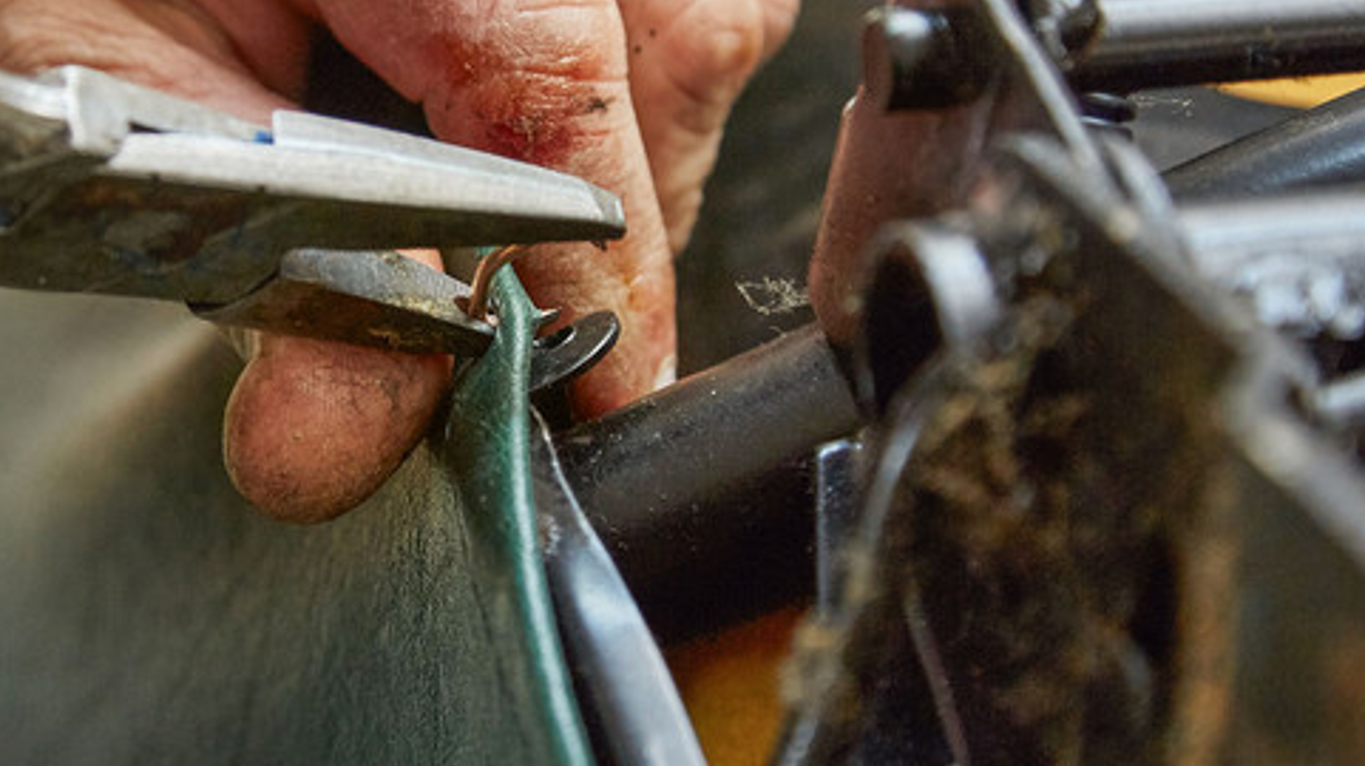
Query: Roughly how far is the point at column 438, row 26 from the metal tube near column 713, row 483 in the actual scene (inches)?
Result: roughly 2.2 in
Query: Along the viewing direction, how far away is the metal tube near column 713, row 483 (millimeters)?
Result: roughly 213 mm
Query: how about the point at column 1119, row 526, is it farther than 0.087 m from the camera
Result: yes
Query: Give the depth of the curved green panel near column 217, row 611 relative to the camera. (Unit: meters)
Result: roughly 0.246 m
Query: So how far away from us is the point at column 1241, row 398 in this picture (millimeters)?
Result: roughly 149 mm
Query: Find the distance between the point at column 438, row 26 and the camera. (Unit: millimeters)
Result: roughly 242 mm
